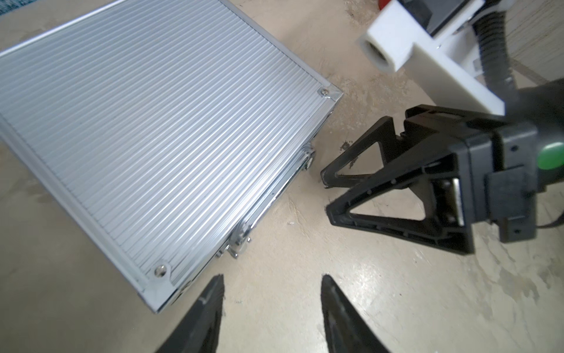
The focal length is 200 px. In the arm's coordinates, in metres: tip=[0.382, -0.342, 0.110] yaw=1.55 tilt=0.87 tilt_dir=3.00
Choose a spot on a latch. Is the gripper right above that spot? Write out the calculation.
Latch: pixel (241, 241)
Spot straight below the gripper: (261, 272)
Offset right in the image ≈ -0.018 m
Offset up in the image ≈ 0.023 m
Image right, in the arm's axes = (cos(yaw), sin(yaw)) = (cos(1.55), sin(1.55)) = (0.021, 1.000)
Image up, in the arm's axes = (-sin(yaw), cos(yaw)) = (-1.000, 0.021)
Move = offset right * image right + offset up * image up = -0.018 * (0.021, 1.000) + 0.023 * (-1.000, 0.021) = (-0.023, -0.018) m
Goal = tip + move = (0.382, -0.342) + (-0.023, -0.018) = (0.359, -0.360) m
Length of the move = sqrt((-0.023)^2 + (-0.018)^2) = 0.029 m
Lined up (within 0.02 m)? 0.029 >= 0.02, so no
